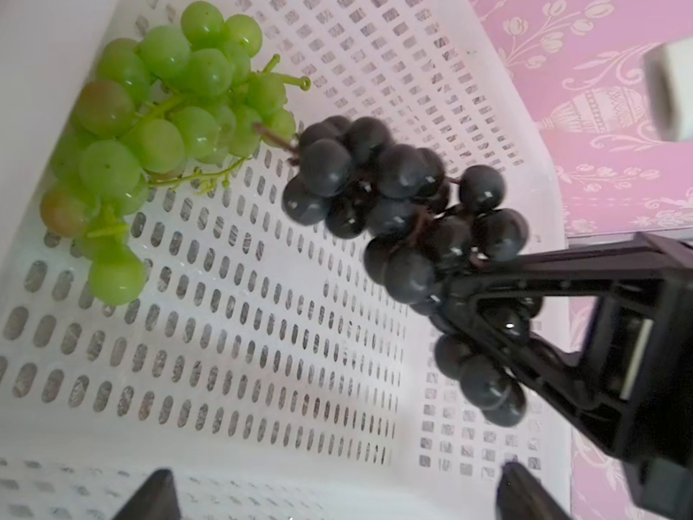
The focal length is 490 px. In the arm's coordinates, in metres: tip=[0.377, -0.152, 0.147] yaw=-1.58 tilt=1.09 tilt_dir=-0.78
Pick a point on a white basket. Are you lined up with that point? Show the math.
White basket: at (3, 402)
Where the gripper would land if lowered vertically: (40, 417)
Offset right in the image ≈ -0.013 m
Offset up in the image ≈ 0.006 m
Image right, in the arm's axes = (cos(yaw), sin(yaw)) = (cos(-1.58), sin(-1.58)) = (-0.009, -1.000)
Image up, in the arm's axes = (-sin(yaw), cos(yaw)) = (1.000, -0.009)
Move = offset right × image right + offset up × image up = -0.013 × (-0.009, -1.000) + 0.006 × (1.000, -0.009) = (0.006, 0.013) m
Goal = tip + move = (0.377, -0.152) + (0.006, 0.013) = (0.383, -0.139) m
Distance to move = √(0.006² + 0.013²) = 0.014 m
Lined up (within 0.02 m)? 0.014 < 0.02, so yes
